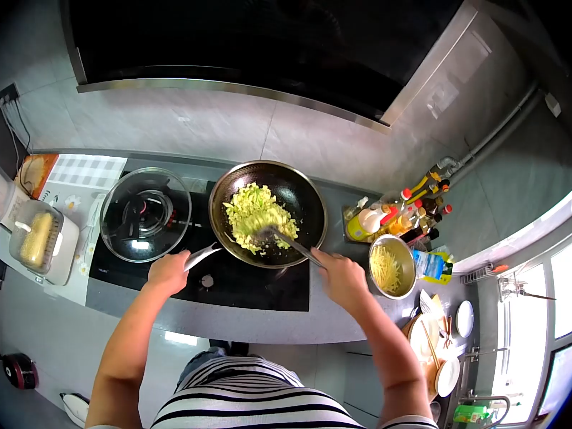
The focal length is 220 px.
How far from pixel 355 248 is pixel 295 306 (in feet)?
1.196

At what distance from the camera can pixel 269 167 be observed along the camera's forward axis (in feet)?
2.238

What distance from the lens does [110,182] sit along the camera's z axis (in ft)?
2.104

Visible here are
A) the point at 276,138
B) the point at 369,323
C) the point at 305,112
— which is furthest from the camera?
the point at 276,138

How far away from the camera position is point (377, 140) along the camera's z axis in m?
0.668

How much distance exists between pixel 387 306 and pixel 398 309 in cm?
7.2

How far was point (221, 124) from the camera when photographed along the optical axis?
630mm

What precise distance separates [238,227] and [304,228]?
20.0 centimetres

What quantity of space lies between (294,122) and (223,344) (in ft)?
4.093

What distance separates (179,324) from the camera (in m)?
0.523

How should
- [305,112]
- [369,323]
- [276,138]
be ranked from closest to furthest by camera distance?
[369,323], [305,112], [276,138]

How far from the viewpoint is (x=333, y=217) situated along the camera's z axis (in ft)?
2.831

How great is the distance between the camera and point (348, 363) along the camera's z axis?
1.224 meters

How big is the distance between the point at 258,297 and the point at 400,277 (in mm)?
548

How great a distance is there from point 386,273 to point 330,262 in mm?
473

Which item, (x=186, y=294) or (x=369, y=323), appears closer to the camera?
(x=369, y=323)

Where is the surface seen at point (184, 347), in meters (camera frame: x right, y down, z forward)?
(-0.600, 0.801, 1.041)

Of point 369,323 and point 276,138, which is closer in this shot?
point 369,323

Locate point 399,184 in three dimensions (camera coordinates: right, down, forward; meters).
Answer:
(0.511, -0.138, 0.896)

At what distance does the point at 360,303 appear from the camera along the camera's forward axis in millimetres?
346

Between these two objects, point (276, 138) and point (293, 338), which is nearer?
point (293, 338)

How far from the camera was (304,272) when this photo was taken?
0.678 m

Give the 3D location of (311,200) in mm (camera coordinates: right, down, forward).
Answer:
(77, -41, 658)
